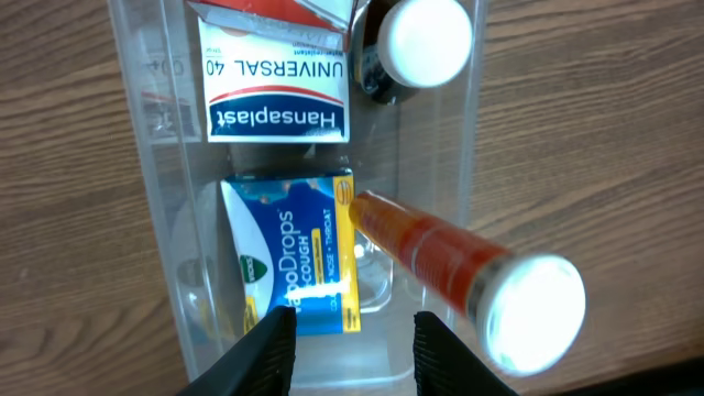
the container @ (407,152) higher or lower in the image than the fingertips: higher
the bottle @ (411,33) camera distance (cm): 11.6
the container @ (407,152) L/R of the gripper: right
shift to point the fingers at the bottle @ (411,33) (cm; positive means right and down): [2.0, -7.0]
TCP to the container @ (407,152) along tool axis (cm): 16.8
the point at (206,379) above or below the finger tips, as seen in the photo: below
